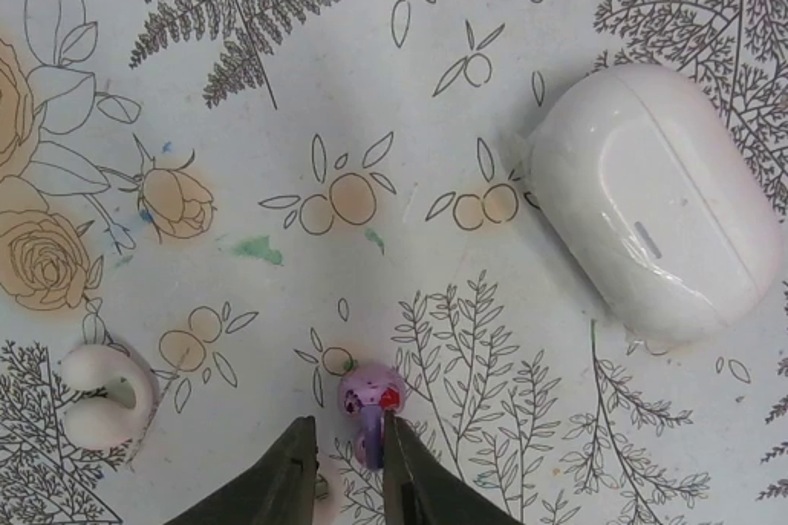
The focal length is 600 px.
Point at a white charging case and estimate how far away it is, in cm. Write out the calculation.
Position in the image: (644, 184)
Opposite edges: (578, 84), (735, 320)
Apparent span = √((735 - 578)² + (320 - 84)²) = 283 px
True span ≈ 6.4 cm
Distance = focal length × true span / apparent span = 600 × 6.4 / 283 = 13.6 cm
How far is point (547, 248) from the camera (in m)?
0.153
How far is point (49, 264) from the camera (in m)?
0.155
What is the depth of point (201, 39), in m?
0.138
